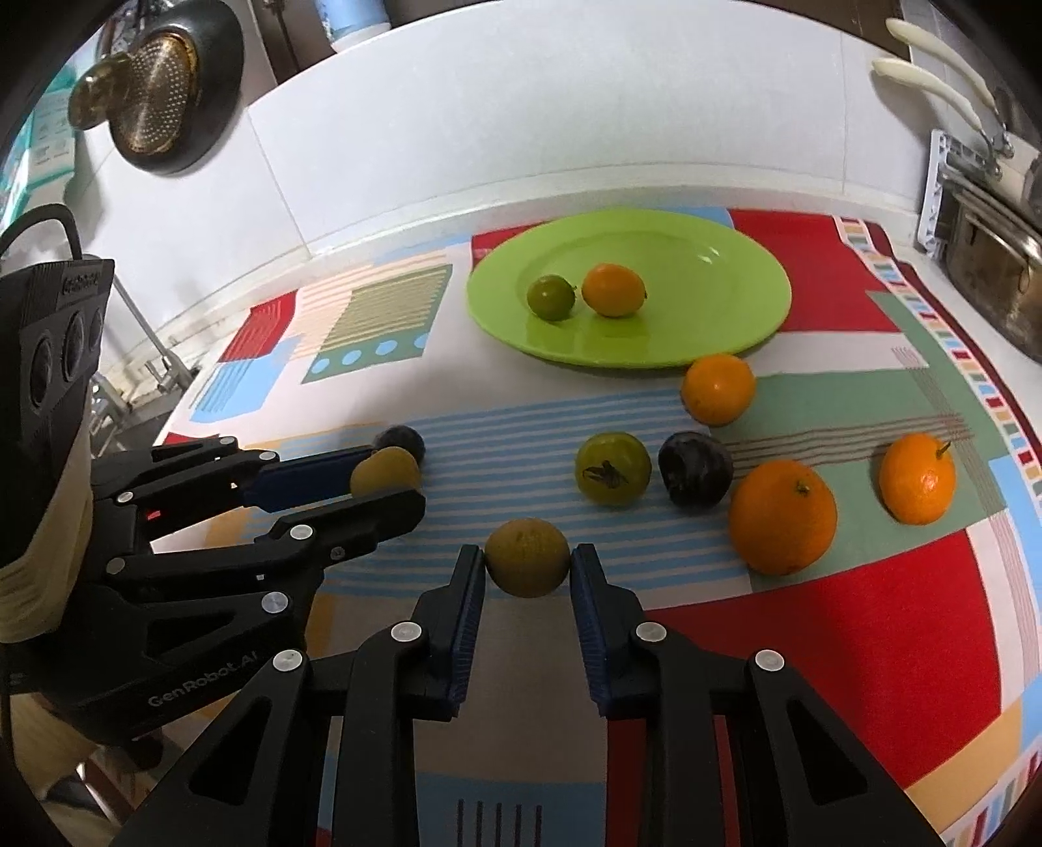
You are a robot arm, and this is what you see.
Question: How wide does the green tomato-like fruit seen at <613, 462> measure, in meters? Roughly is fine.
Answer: 0.03 meters wide.

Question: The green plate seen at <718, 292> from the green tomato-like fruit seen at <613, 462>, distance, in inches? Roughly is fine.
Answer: Roughly 6 inches.

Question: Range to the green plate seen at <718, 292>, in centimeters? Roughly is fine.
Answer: Estimated at 23 centimeters.

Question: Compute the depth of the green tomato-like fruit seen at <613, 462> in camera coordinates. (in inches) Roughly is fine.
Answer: Roughly 6 inches from the viewpoint.

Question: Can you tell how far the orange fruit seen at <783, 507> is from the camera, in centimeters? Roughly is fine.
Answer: The orange fruit seen at <783, 507> sits about 11 centimeters away.

